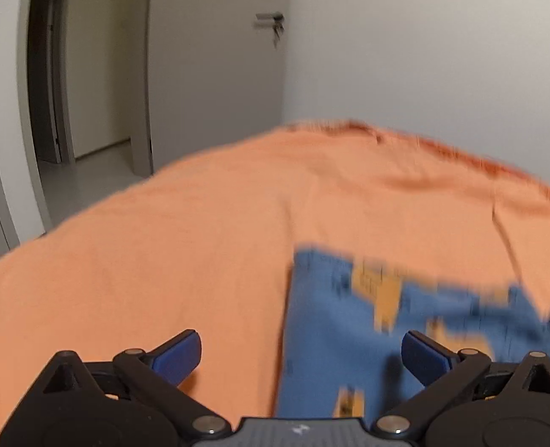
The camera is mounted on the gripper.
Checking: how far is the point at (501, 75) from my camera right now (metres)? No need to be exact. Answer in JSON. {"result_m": 1.18}
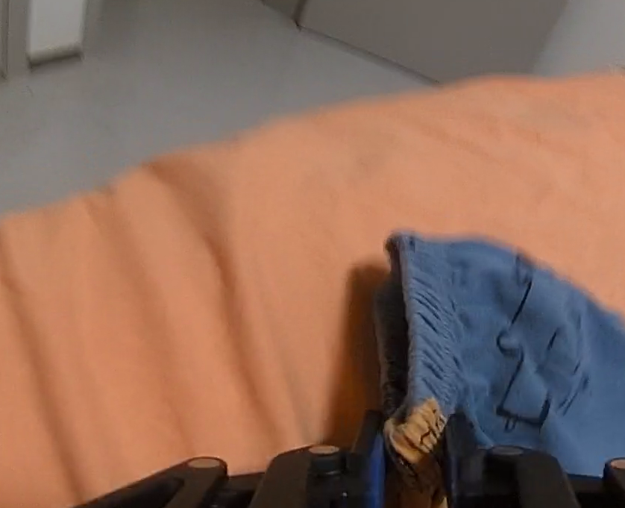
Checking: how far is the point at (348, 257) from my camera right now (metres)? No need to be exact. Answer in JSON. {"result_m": 0.22}
